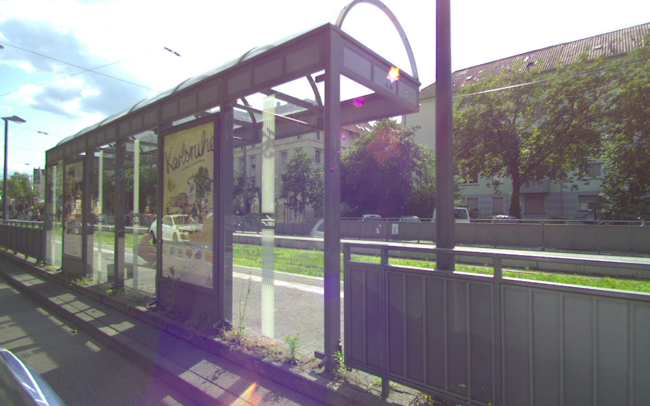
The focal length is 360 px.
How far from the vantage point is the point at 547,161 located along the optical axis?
23.4 metres

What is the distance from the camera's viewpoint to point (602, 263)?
880cm

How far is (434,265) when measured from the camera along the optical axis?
9756 millimetres

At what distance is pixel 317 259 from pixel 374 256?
2.13m

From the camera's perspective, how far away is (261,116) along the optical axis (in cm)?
312

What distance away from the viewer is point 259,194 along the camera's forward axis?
10.2 ft

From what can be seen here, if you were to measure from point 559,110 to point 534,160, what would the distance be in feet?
11.7

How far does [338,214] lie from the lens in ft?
8.77

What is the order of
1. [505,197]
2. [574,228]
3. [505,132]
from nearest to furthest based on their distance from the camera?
[574,228], [505,132], [505,197]

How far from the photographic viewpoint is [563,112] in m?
20.6

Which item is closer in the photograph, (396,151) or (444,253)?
(444,253)

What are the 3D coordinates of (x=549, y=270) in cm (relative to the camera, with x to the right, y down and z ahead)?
(576, 167, 934)

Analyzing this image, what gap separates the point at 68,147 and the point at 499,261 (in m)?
10.7

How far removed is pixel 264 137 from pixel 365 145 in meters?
25.9

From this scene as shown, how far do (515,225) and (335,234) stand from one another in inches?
303

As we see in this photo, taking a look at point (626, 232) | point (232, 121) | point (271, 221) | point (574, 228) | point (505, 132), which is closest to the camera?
point (271, 221)

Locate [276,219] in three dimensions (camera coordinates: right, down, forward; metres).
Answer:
(-0.41, 0.14, 3.04)

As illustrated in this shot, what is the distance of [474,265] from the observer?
10274 millimetres

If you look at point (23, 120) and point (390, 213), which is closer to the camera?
point (23, 120)

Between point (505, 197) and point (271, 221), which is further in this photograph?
point (505, 197)

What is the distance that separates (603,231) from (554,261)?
2704 mm

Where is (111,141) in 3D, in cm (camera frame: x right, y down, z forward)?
(-327, -91, 534)

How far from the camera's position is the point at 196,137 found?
384cm
